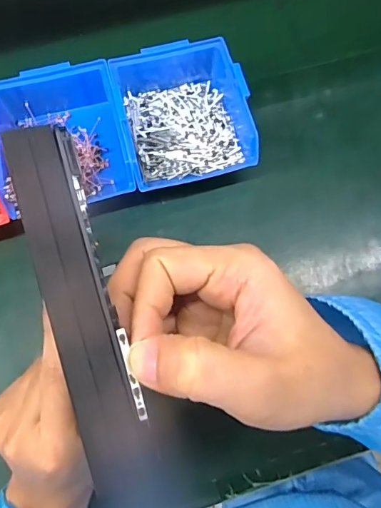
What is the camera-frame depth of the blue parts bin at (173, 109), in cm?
45.1
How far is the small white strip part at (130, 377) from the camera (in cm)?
18.0
